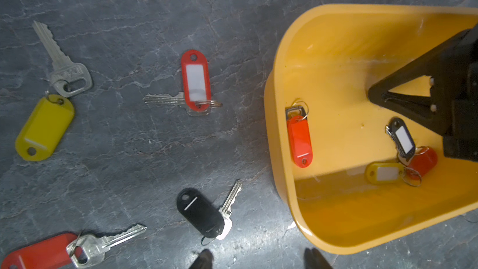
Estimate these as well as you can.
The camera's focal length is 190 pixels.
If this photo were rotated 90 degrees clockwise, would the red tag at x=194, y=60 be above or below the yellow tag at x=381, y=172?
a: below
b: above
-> b: above
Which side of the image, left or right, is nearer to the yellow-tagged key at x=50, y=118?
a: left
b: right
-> a: left
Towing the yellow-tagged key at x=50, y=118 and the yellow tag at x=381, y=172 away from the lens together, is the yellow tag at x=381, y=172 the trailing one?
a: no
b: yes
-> a: no
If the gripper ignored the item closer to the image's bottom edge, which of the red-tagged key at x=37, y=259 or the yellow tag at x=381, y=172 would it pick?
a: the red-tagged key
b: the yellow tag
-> b: the yellow tag
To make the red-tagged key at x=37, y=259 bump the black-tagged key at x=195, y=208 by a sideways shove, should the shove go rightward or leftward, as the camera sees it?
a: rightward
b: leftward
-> a: rightward
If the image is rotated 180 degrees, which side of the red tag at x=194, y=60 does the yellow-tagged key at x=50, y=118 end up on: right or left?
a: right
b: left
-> a: right
